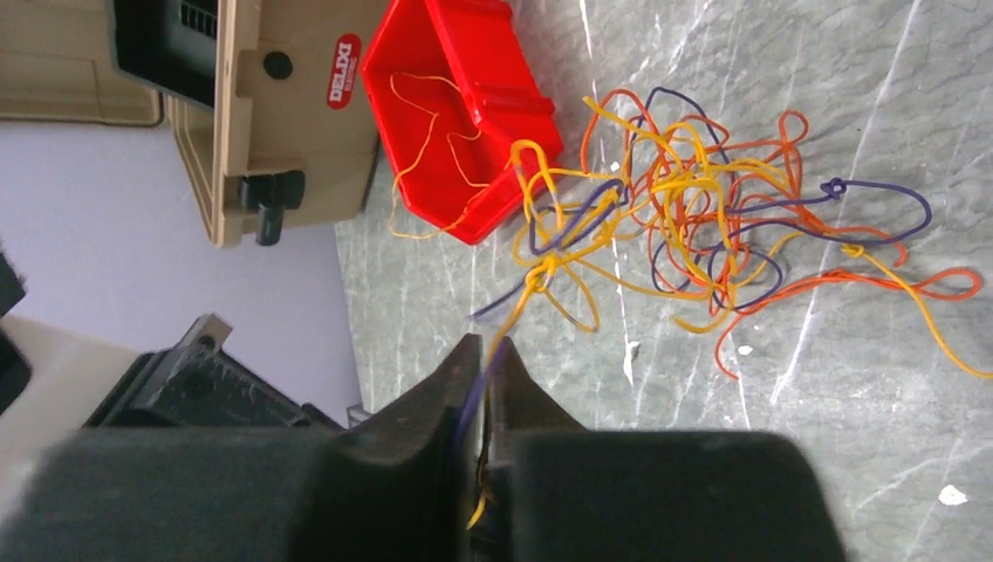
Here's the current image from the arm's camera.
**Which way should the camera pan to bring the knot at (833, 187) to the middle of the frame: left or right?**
Right

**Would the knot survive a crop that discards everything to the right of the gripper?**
No

